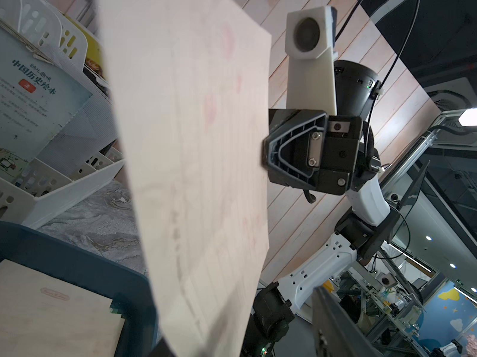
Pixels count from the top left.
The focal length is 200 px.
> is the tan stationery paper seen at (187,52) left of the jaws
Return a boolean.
True
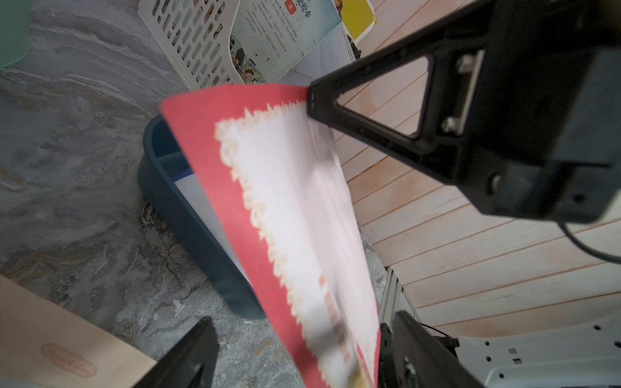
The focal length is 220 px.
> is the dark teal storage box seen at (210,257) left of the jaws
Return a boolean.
True
